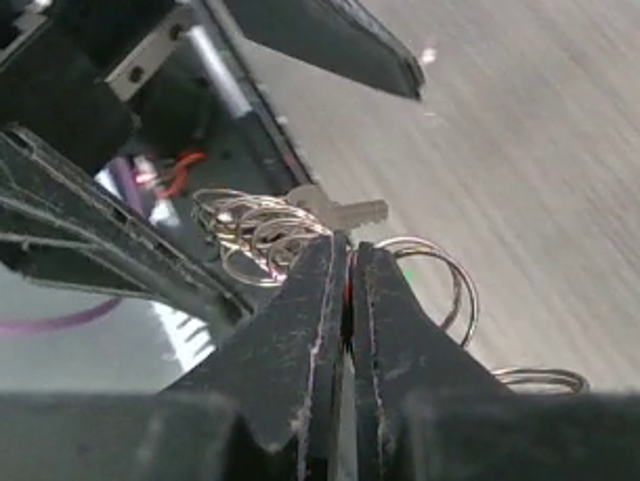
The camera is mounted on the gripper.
Please tell me the depth of the surface at column 559, row 93 as seen from the camera. Use m. Number only.
Answer: 0.424
Q: distance between the surface at column 424, row 337 and the surface at column 559, row 93? Use m. Number only.
Answer: 0.357
Which one is farther, camera-wise: the surface at column 563, row 78 or the surface at column 227, row 57?
Answer: surface at column 227, row 57
distance from camera to the surface at column 370, row 38? Use m. Number only.
Answer: 0.220
Quick one: depth of the surface at column 47, row 324? Use m. Number only.
Answer: 0.604
